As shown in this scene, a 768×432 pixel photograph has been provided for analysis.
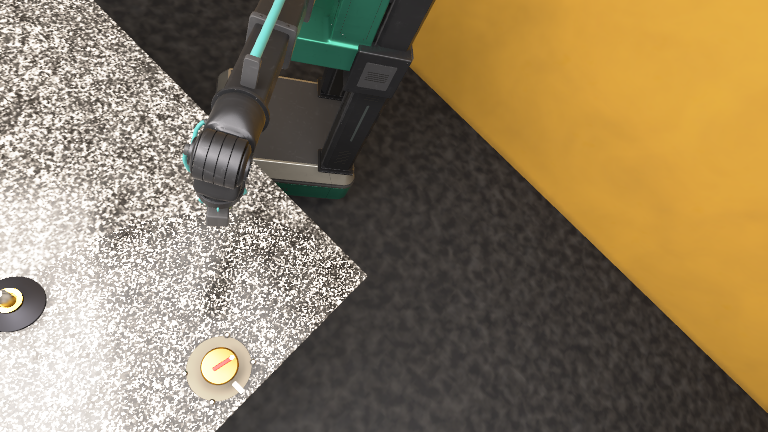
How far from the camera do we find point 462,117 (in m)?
2.52

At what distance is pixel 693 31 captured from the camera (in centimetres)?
160.5

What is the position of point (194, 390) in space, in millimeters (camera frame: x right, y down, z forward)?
(-353, 325, 884)

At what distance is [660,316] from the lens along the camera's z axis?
95.94 inches

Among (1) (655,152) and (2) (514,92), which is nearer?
(1) (655,152)

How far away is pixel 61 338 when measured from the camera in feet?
2.82

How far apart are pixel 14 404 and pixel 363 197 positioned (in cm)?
149.9

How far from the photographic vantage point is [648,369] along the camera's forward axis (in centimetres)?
228.4

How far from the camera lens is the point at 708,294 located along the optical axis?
2.21 m

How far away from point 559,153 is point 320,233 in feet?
5.12

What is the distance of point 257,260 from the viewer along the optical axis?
103.0 centimetres

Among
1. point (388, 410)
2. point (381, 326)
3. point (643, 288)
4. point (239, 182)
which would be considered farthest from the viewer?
point (643, 288)

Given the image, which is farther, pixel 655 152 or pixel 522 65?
pixel 522 65

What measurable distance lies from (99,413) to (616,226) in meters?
2.22

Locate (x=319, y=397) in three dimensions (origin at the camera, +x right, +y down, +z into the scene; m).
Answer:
(-0.239, 0.672, 1.757)

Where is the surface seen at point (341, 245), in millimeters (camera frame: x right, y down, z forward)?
(-181, 126, 2020)

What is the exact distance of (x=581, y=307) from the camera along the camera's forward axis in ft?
7.54

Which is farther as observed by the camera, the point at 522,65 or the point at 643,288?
the point at 643,288

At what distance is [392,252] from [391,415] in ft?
2.17

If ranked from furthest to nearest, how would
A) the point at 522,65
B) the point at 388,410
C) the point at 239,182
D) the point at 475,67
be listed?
the point at 475,67, the point at 522,65, the point at 388,410, the point at 239,182

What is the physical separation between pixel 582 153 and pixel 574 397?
1095 millimetres

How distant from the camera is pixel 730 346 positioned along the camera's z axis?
7.584ft

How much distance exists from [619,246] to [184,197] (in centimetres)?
210.8
